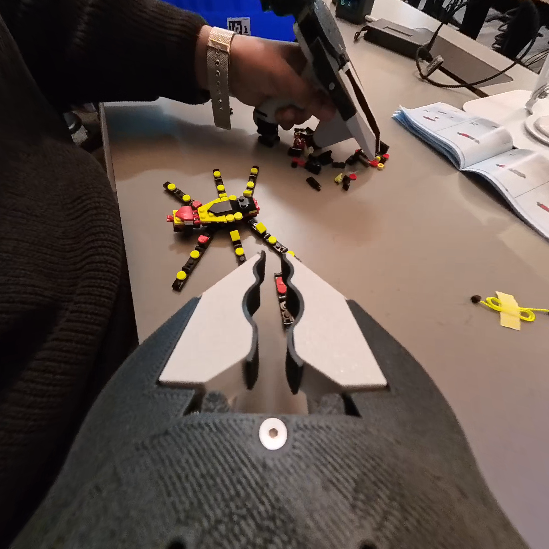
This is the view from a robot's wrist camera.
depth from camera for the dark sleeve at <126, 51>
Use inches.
9.5 in

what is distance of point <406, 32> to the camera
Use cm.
45.8 cm

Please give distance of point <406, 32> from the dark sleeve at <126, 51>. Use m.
0.532 m

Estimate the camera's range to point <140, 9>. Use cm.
22.9 cm

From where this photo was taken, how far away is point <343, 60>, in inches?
9.7 in

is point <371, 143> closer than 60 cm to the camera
yes

